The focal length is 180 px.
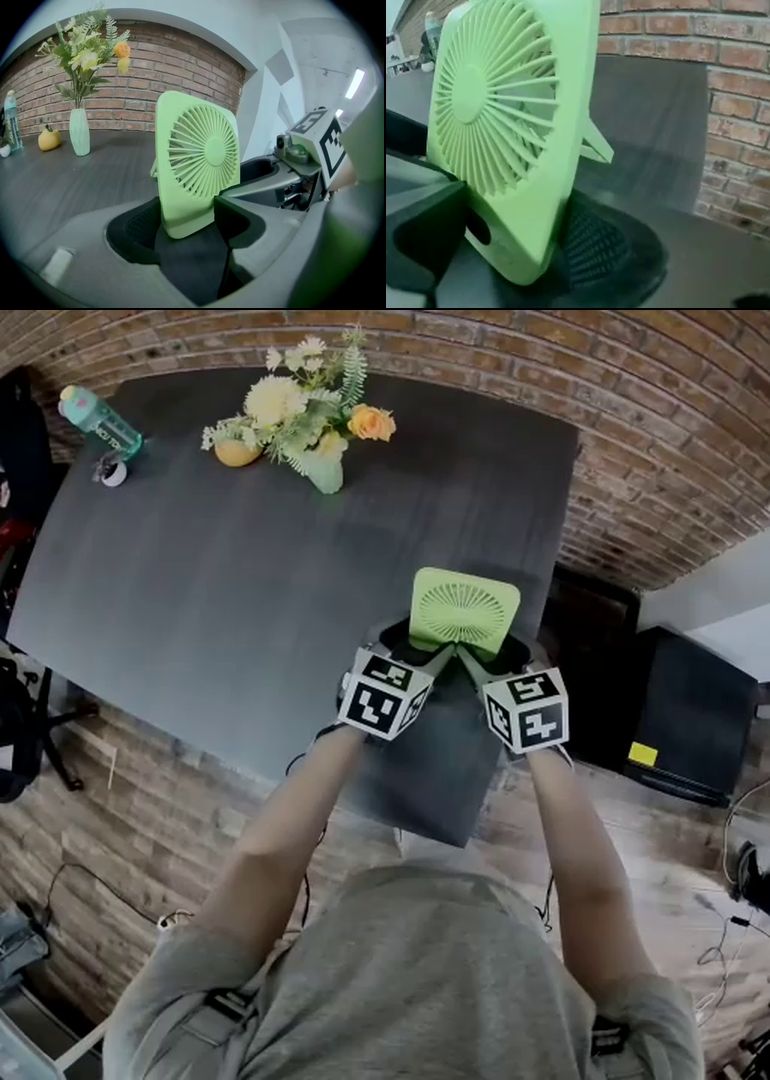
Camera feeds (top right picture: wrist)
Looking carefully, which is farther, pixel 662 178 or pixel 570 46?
pixel 662 178

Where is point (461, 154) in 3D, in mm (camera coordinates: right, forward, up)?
(-65, 93, -3)

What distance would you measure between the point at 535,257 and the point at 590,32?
3.85 inches

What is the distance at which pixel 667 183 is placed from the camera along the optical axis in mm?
170

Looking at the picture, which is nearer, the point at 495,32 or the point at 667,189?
the point at 495,32

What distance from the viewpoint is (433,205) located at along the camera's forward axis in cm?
6.2

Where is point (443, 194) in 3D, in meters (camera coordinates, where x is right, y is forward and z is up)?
(-0.058, 0.072, -0.023)

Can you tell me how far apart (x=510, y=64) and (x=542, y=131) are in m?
0.035

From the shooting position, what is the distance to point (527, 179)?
0.081m

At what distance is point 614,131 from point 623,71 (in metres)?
0.230

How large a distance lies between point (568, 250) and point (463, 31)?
0.432 feet

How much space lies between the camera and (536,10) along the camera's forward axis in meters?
0.062

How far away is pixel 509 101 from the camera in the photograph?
77 millimetres

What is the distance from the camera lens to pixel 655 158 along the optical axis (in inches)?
7.57

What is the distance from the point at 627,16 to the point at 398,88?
2.533 feet

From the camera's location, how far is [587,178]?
176mm

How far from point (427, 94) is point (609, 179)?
47.4 cm

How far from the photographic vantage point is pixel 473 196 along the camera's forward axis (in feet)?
0.320

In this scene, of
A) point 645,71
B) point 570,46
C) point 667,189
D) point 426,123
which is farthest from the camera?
point 645,71

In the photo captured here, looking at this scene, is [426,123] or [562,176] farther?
[426,123]

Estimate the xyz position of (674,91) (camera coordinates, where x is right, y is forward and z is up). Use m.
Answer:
(0.168, 0.307, 0.094)

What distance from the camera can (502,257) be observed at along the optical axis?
0.096 meters

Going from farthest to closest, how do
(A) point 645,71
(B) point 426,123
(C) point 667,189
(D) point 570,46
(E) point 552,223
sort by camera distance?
(A) point 645,71
(B) point 426,123
(C) point 667,189
(E) point 552,223
(D) point 570,46
